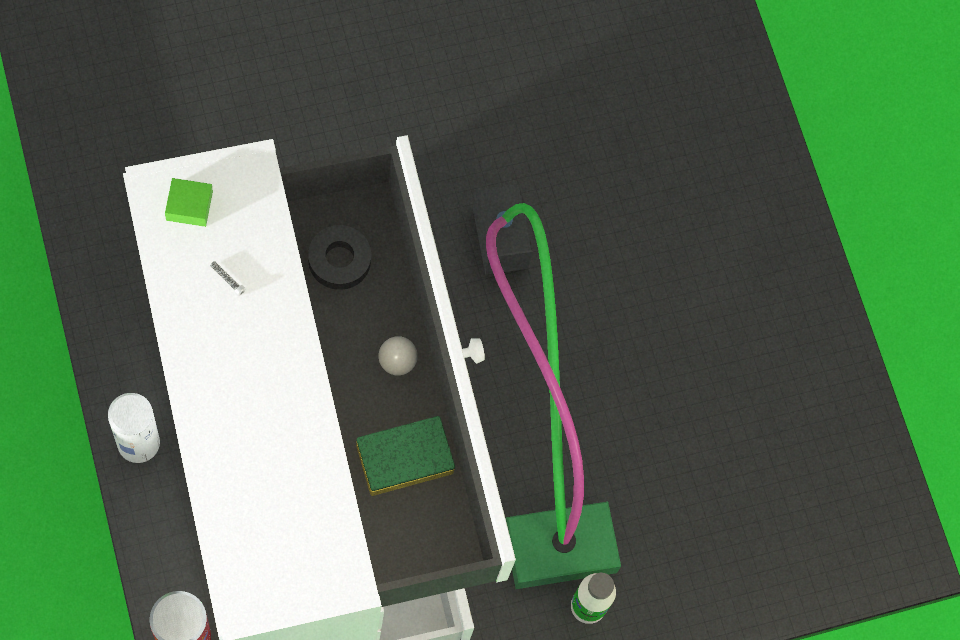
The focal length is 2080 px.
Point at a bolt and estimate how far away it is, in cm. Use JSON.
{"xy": [228, 279], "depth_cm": 218.1}
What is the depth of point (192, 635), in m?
2.418
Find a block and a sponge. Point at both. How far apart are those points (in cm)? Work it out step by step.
Block: pixel (188, 202), depth ≈ 219.3 cm
Sponge: pixel (405, 455), depth ≈ 223.2 cm
Offset in the image plane ≈ 35.3 cm
Depth offset = 223.2 - 219.3 = 3.9 cm
Distance = sqrt(offset in the image plane^2 + depth offset^2) = sqrt(35.3^2 + 3.9^2) = 35.5 cm
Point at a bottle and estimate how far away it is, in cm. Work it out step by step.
Location: (593, 598)
Edges: (578, 587), (609, 607)
Apparent size = sqrt((609 - 578)^2 + (607 - 587)^2) = 37 px
Real size ≈ 4.4 cm
Distance from the camera = focal length * real size / apparent size = 2080 * 4.4 / 37 = 247.4 cm
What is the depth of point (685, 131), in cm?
281.5
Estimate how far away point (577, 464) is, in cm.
246.4
